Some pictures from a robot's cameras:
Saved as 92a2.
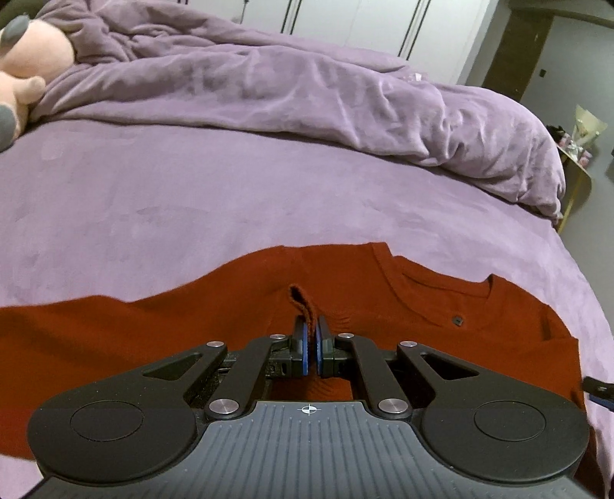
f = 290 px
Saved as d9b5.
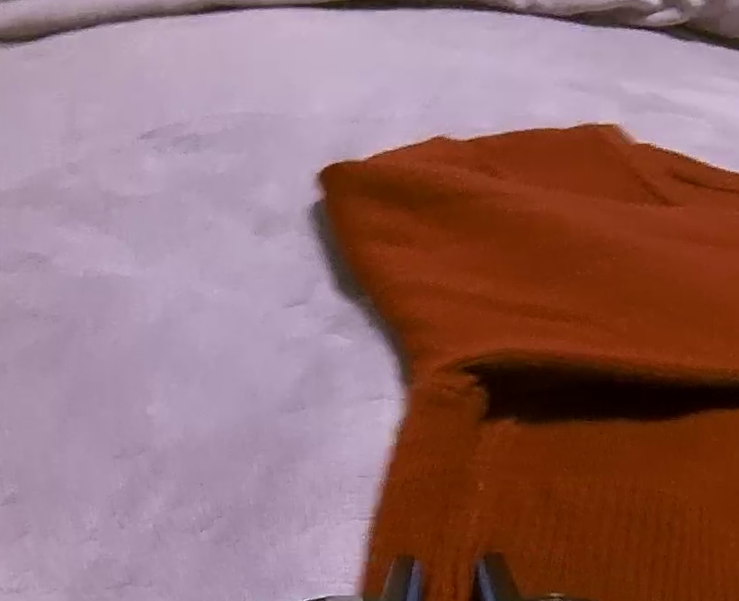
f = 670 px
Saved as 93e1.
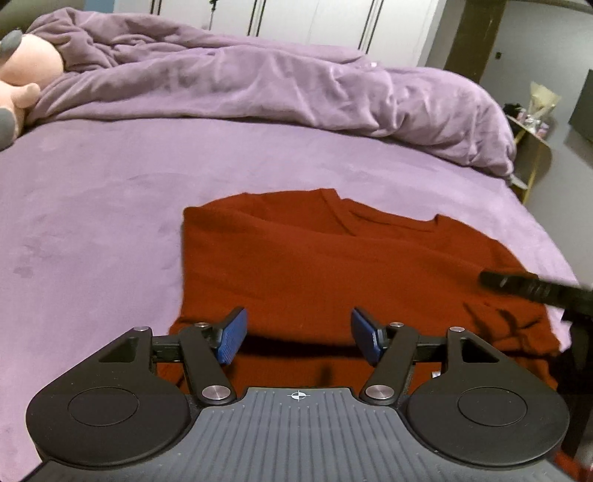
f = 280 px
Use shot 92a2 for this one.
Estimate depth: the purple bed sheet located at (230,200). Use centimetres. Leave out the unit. 32.9
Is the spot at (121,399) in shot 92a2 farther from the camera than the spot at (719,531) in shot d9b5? no
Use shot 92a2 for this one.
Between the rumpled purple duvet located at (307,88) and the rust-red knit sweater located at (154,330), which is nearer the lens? rust-red knit sweater
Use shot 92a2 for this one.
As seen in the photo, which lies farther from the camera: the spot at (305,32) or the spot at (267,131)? spot at (305,32)
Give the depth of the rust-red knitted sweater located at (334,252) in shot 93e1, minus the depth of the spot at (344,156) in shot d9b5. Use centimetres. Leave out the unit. -9.9
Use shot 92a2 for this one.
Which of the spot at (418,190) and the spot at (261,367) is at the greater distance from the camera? spot at (418,190)
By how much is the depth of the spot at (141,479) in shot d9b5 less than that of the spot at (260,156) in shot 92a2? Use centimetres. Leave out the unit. 21.5
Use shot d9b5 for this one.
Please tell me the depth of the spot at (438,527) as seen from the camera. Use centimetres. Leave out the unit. 17.4
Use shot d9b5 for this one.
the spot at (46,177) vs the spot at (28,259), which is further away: spot at (46,177)
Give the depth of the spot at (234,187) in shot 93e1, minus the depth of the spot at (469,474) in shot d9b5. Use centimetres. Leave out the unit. 15.3
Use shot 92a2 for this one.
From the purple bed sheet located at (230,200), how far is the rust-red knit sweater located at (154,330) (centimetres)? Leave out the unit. 18.4
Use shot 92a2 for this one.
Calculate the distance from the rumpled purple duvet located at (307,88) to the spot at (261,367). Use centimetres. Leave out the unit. 52.2
